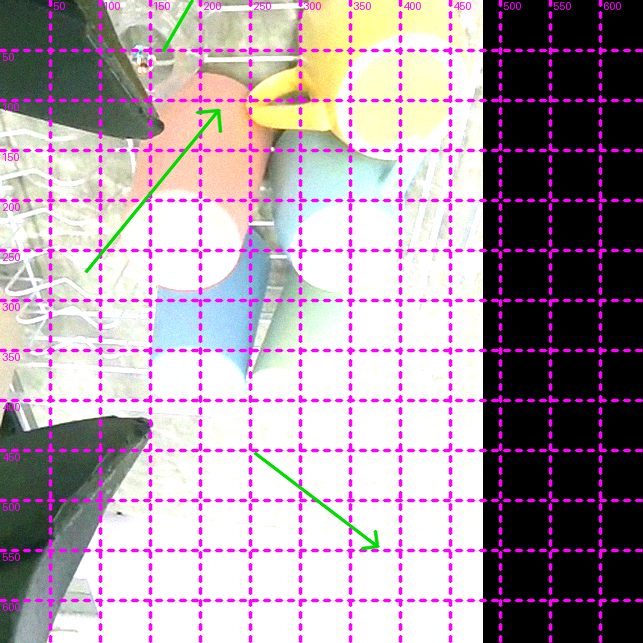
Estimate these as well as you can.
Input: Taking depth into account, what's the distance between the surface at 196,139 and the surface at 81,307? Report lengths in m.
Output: around 0.283 m
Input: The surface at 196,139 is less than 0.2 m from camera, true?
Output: no
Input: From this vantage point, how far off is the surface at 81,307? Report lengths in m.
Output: around 0.516 m
